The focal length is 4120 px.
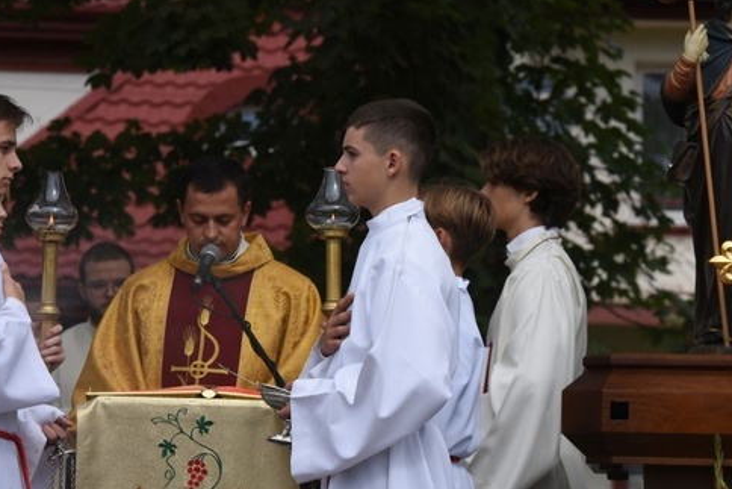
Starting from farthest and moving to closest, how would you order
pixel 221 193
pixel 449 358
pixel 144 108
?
pixel 144 108, pixel 221 193, pixel 449 358

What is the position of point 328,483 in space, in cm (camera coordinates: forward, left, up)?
(1177, 11, -68)

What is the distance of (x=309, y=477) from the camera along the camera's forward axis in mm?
11583

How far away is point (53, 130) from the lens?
2518 centimetres

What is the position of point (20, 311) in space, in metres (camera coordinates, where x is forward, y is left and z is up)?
(11.76, 0.99, -0.19)

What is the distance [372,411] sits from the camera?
1128cm

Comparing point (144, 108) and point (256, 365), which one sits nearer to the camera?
point (256, 365)

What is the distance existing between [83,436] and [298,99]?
1065 cm

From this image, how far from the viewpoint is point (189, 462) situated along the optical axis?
12.3m

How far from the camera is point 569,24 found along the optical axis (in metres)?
24.7

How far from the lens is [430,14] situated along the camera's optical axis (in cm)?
2145

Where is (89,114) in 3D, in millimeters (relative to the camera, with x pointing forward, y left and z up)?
(32957, 2207, 1040)

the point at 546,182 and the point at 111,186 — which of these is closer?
the point at 546,182

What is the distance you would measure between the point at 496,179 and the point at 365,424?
3.79m

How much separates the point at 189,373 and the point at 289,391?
2513 mm

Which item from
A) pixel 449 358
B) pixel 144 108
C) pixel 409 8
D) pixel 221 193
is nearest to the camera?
pixel 449 358

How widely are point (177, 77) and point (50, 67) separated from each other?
4.99 meters

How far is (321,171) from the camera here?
22731mm

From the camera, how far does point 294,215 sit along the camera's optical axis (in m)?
23.2

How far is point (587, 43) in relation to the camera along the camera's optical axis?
24.7 meters

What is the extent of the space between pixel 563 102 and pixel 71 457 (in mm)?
11975

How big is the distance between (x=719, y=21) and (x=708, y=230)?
2.31 ft
